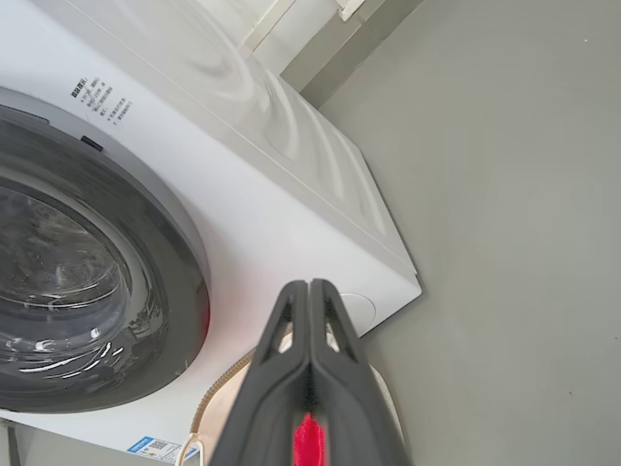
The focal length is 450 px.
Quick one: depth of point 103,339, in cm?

Roughly 60.3 centimetres from the viewpoint.

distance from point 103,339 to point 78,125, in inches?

roughly 12.6 inches

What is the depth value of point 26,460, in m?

The camera is 1.686 metres from point 26,460.

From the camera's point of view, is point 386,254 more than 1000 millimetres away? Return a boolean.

false

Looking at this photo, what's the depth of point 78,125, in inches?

About 16.2 inches.

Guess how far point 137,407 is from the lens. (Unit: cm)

About 69.0 centimetres.

